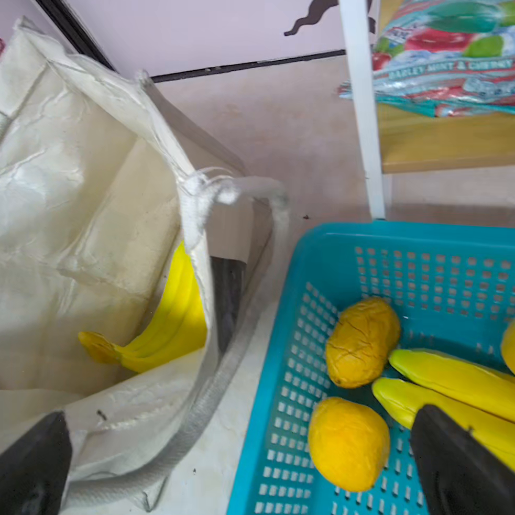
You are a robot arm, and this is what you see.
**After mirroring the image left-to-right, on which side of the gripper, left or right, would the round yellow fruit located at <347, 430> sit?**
left

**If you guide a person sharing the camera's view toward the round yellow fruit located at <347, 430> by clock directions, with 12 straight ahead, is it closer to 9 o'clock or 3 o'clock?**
3 o'clock

